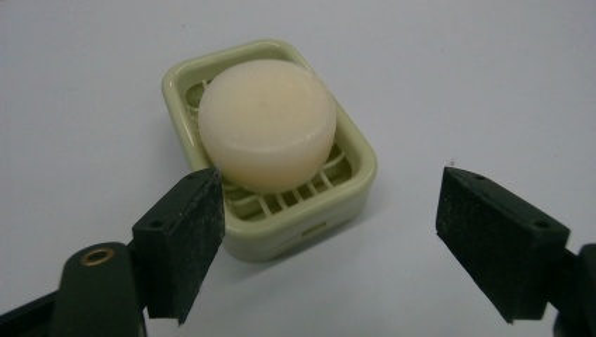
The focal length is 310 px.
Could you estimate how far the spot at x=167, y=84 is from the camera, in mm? 172 mm
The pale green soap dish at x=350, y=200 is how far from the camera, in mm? 145 mm
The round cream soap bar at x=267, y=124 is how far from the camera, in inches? 5.4 in
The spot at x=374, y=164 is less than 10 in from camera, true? Yes
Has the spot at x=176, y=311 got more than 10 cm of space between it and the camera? No
